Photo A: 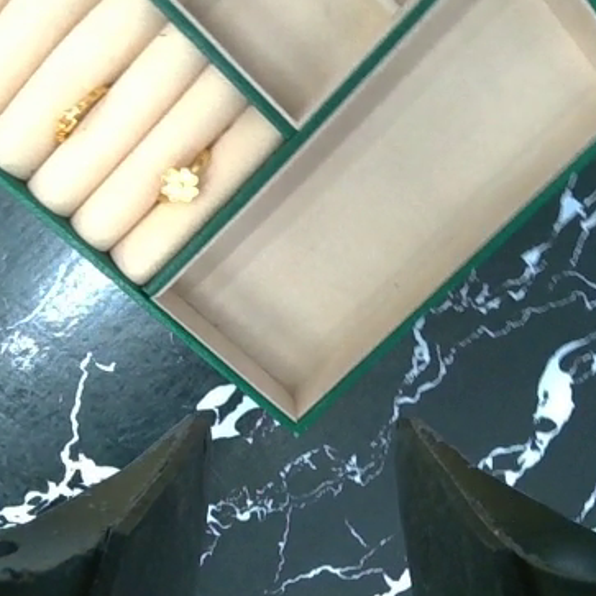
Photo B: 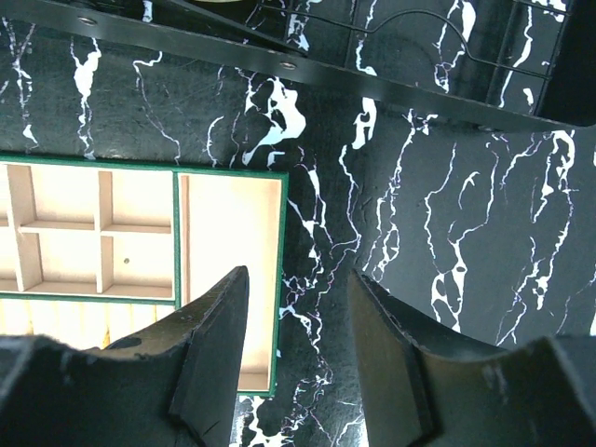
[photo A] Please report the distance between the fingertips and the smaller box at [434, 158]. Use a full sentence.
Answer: The gap from the gripper tips to the smaller box at [434, 158] is around 4.2 in.
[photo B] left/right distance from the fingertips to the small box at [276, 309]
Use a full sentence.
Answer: The horizontal offset in the image from the tool tip to the small box at [276, 309] is 0.6 in left.
